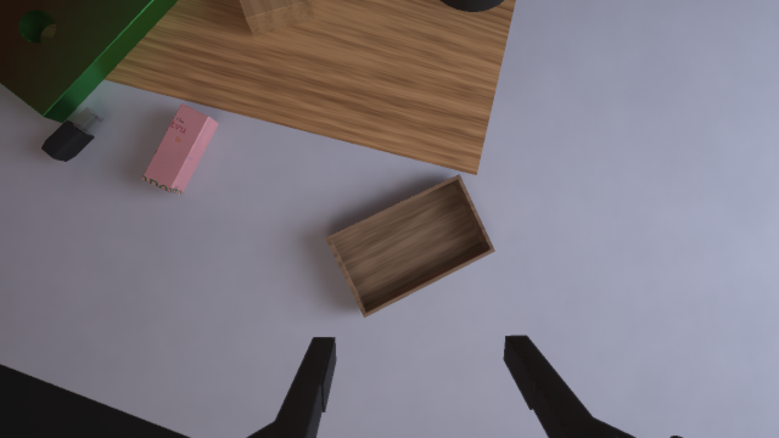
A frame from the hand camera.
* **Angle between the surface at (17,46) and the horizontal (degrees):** 0°
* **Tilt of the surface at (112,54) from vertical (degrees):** 1°
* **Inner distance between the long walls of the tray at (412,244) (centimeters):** 6 centimetres
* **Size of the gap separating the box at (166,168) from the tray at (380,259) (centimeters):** 11 centimetres
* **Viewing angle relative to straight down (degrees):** 6°
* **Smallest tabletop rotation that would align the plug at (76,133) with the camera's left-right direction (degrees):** 48°
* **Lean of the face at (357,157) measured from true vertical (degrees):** 90°
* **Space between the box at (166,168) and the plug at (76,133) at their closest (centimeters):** 5 centimetres
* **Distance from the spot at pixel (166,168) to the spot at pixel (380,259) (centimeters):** 17 centimetres
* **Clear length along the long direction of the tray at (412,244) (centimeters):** 11 centimetres
